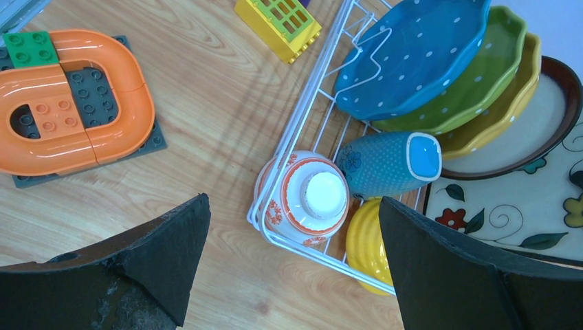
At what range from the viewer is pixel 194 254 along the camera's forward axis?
0.415ft

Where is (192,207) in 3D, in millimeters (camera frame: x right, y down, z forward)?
(-43, 17, 124)

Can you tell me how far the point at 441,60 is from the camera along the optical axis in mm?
294

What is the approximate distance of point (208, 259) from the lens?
320 mm

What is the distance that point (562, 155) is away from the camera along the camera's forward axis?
34.5 centimetres

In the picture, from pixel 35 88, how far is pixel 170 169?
132 millimetres

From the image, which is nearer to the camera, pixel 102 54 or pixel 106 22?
pixel 102 54

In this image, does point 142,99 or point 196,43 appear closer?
point 142,99

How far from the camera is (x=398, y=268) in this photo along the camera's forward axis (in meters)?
0.122

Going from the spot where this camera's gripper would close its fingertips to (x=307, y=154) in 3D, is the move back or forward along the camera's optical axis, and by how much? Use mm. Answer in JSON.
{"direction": "forward", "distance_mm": 175}

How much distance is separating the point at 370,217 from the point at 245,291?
0.556 feet

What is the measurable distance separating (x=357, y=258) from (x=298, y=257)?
71 millimetres

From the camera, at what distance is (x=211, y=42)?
363 millimetres

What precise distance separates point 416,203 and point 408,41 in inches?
8.88

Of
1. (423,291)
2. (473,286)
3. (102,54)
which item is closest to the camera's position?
(473,286)

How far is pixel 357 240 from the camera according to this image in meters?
0.355

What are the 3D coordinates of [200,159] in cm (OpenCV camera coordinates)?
(-10.9, -0.9, 33.4)

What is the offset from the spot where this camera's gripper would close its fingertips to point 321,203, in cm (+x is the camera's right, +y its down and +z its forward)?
(2.5, 1.7, 14.3)

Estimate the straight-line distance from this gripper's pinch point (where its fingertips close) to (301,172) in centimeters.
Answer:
15.3

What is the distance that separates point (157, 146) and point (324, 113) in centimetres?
22.1

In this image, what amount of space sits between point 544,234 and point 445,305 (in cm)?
33.6

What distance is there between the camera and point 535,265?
0.230 ft

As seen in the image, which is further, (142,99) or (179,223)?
(142,99)

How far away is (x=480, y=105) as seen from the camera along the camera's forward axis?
0.295 metres

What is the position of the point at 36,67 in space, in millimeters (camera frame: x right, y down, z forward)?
(-227, -88, 257)

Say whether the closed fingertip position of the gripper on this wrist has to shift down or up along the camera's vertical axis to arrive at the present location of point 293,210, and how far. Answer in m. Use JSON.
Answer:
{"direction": "down", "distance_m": 0.024}

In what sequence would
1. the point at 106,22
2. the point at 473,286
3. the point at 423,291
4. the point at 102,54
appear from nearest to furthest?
1. the point at 473,286
2. the point at 423,291
3. the point at 102,54
4. the point at 106,22
